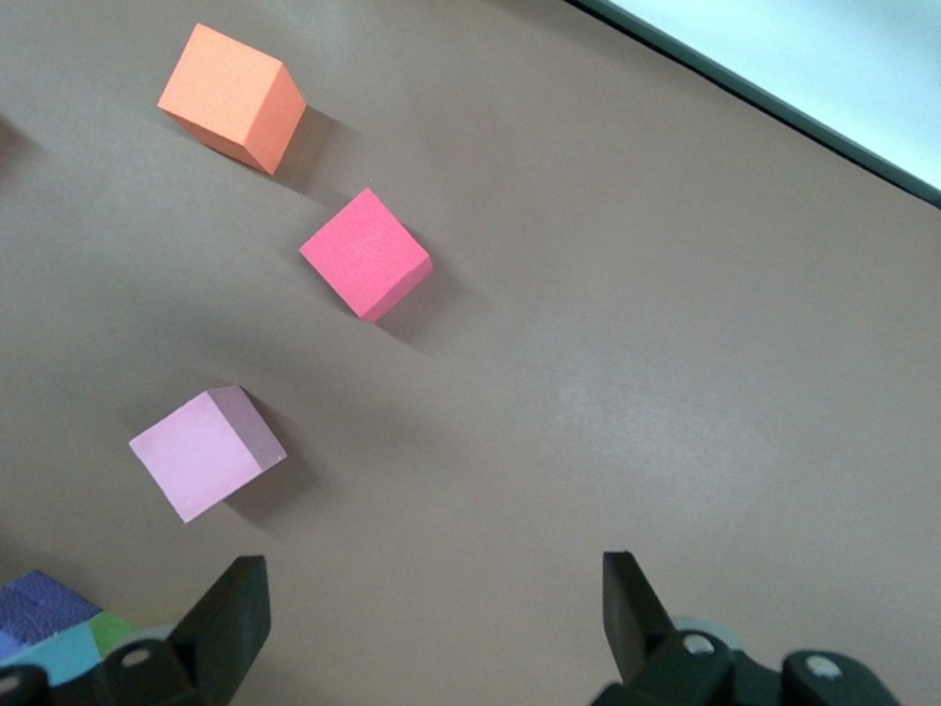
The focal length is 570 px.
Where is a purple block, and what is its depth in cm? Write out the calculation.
Pixel: (213, 444)
Endpoints: (180, 407), (234, 489)
Span in pixels = √((234 - 180)² + (489 - 407)²) = 98 px
Physical span ≈ 6.2 cm
Distance from the camera = focal length × physical span / span in pixels = 570 × 6.2 / 98 = 36.1 cm
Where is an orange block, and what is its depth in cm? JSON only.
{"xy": [233, 96], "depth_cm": 35.7}
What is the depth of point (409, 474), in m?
0.421
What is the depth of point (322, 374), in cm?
41.9
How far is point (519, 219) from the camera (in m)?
0.427
